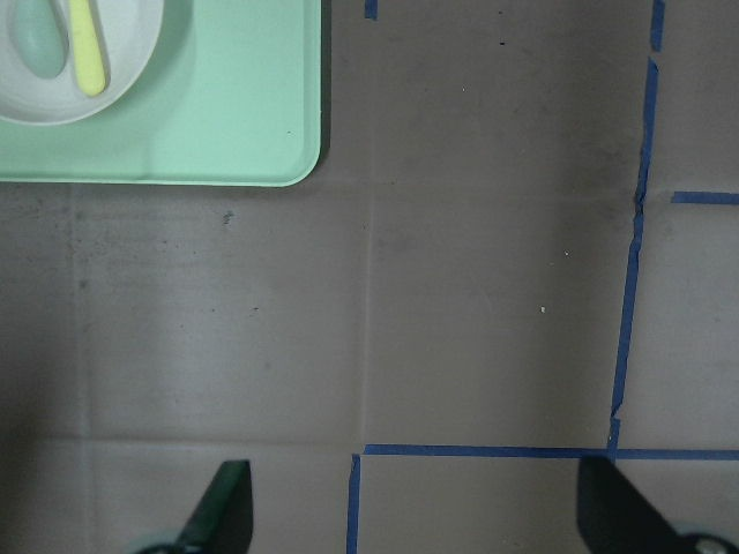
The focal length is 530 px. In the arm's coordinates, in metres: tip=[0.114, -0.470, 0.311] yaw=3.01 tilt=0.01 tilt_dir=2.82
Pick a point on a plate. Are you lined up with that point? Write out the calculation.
Plate: pixel (129, 23)
Going straight down, the gripper lands at: (382, 308)
Error right in the image: about -0.202 m
Error up in the image: about 0.239 m
Image right, in the arm's axes = (cos(yaw), sin(yaw)) = (cos(3.01), sin(3.01)) = (-0.991, 0.131)
Image up, in the arm's axes = (-sin(yaw), cos(yaw)) = (-0.131, -0.991)
Move = error right * image right + error up * image up = -0.202 * (-0.991, 0.131) + 0.239 * (-0.131, -0.991) = (0.169, -0.263) m
Target = tip + move = (0.114, -0.470) + (0.169, -0.263) = (0.283, -0.733) m
Length of the move = sqrt(0.169^2 + (-0.263)^2) = 0.313 m
Lined up (within 0.02 m)? 0.313 >= 0.02, so no
